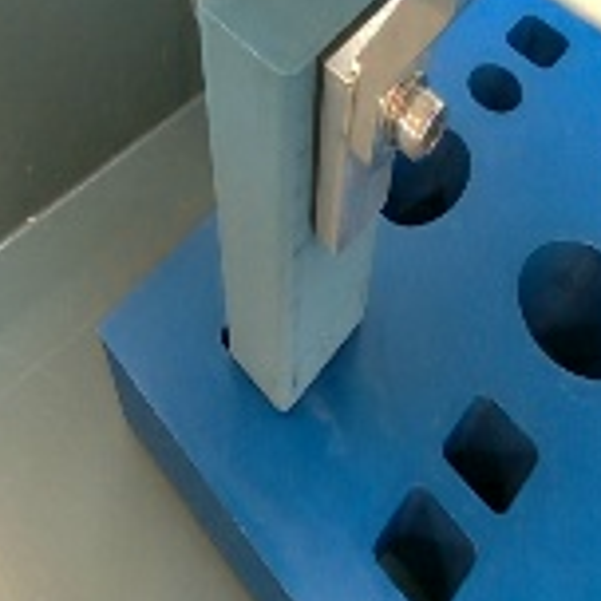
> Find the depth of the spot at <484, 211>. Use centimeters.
23.0 cm
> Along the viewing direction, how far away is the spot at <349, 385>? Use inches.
7.8 in
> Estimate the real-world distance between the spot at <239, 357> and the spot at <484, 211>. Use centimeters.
10.2 cm
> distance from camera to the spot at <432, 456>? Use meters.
0.188 m
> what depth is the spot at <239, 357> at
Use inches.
7.5 in
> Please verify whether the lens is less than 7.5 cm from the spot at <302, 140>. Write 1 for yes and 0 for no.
0
